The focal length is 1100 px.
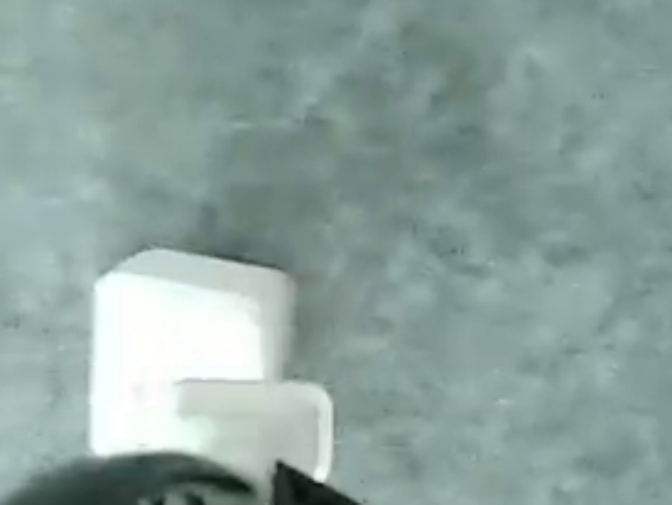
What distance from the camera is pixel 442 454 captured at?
0.650 feet

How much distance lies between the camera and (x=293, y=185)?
198 mm

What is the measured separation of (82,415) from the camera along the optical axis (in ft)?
0.70

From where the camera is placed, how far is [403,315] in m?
0.20

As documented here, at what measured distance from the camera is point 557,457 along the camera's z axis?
193 mm

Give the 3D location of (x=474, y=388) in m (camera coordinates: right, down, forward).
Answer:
(0.025, 0.024, 0.195)

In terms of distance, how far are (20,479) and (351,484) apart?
0.07 m

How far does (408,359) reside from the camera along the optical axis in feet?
0.65

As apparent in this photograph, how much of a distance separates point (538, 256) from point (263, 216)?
4.9 cm

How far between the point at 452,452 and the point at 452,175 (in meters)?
0.05

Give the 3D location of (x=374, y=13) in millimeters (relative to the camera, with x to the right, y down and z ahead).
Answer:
(6, -40, 189)

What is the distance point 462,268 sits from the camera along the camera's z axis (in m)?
0.19

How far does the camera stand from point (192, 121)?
0.657 ft

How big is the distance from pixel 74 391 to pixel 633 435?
0.346 ft

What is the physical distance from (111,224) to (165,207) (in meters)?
0.01

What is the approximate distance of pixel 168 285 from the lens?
188 millimetres

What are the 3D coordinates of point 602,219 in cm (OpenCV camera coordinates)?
(4.4, -0.5, 18.6)

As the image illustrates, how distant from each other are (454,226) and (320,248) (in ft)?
0.08
